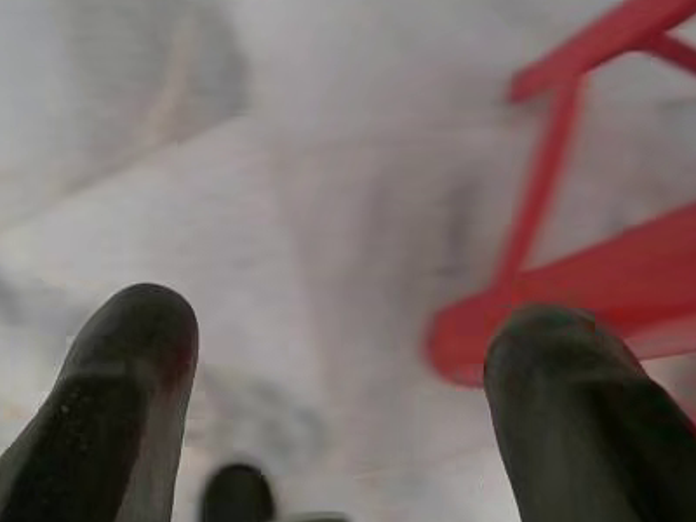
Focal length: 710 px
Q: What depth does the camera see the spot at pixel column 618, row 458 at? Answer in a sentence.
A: I'd estimate 69 mm.
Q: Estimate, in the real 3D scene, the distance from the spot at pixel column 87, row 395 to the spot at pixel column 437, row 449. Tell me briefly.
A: Estimated: 619 mm.
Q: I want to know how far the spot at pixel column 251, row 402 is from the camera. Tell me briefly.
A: Roughly 634 mm.
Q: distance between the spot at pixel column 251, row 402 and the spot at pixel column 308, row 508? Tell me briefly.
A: Best guess: 108 mm.
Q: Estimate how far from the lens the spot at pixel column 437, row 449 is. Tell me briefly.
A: Depth: 655 mm.
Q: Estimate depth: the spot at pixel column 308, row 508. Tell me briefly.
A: 622 mm from the camera.
